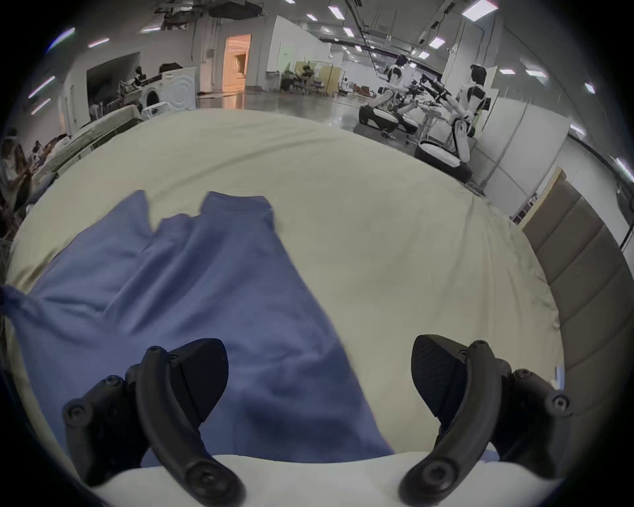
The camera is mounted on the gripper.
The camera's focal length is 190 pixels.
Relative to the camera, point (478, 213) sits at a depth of 0.392 m.
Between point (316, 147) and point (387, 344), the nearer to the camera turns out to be point (387, 344).
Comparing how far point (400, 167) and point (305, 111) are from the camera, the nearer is point (400, 167).
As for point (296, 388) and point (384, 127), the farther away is point (384, 127).
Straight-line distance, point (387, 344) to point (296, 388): 0.084 m.
